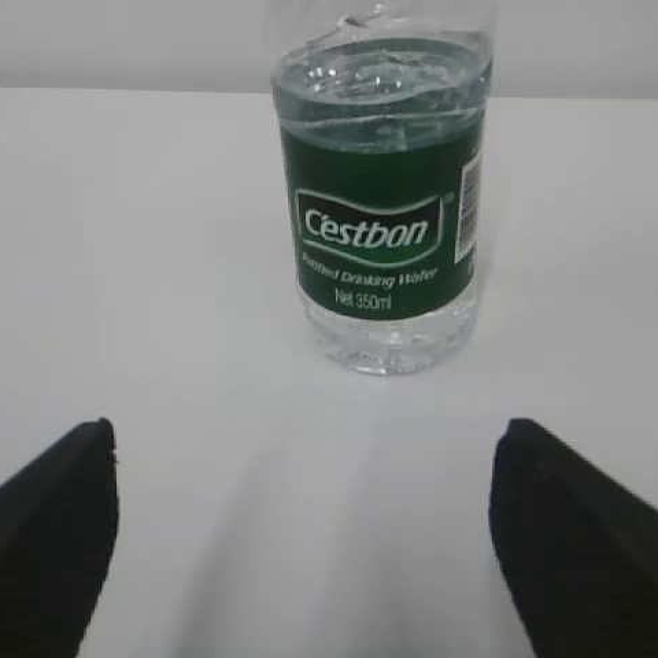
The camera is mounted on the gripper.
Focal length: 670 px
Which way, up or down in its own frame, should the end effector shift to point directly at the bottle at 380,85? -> up
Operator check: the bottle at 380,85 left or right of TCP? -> right
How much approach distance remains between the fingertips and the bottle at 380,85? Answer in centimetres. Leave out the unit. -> 7.2
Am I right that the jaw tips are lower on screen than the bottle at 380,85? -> yes
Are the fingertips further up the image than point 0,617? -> yes
